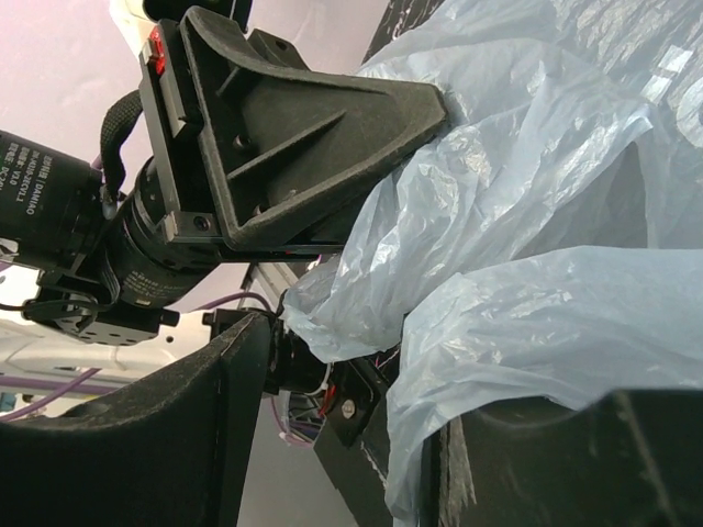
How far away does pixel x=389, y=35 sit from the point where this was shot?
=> 0.65 meters.
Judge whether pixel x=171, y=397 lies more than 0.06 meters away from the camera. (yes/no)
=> yes
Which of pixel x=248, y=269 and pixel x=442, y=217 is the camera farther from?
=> Pixel x=248, y=269, it's more distant.
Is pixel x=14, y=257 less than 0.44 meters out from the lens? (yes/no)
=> yes
